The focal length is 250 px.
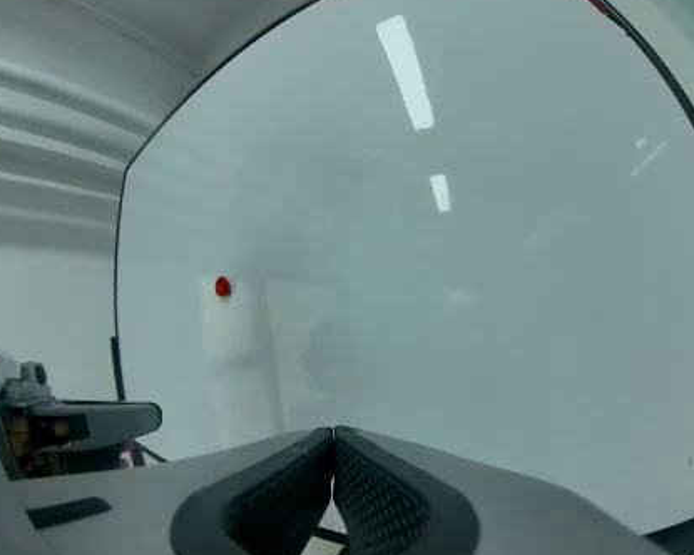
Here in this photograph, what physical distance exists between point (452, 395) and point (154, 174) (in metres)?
0.769

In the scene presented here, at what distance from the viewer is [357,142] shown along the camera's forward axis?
10.75 inches

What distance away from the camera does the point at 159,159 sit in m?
0.534

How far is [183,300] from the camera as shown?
15.76 inches

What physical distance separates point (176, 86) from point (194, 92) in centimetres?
158.6

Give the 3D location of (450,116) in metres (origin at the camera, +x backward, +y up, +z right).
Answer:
(-0.228, 0.166, 0.106)

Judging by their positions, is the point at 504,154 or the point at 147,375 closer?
the point at 504,154

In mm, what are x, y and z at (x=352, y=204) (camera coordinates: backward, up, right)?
(-267, 78, 6)

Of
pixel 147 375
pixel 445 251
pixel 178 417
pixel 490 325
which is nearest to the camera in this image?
pixel 490 325

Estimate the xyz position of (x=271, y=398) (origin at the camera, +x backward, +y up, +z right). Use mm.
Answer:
(-288, -152, -94)

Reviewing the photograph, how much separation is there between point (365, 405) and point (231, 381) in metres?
0.206

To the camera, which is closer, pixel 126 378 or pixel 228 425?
pixel 228 425

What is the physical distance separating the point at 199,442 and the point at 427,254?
473mm

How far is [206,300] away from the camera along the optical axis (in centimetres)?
36.5

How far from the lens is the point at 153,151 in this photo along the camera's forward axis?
572 mm

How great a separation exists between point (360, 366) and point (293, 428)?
124mm

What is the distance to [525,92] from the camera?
19.5cm

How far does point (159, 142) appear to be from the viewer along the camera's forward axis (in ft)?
1.822

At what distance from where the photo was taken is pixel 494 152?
0.680 feet

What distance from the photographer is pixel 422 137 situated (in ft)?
0.786

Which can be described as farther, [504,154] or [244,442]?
[244,442]

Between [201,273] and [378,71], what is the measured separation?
0.389m

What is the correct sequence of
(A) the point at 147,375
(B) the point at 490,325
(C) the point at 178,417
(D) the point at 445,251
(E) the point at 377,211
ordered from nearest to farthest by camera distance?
(B) the point at 490,325, (D) the point at 445,251, (E) the point at 377,211, (C) the point at 178,417, (A) the point at 147,375
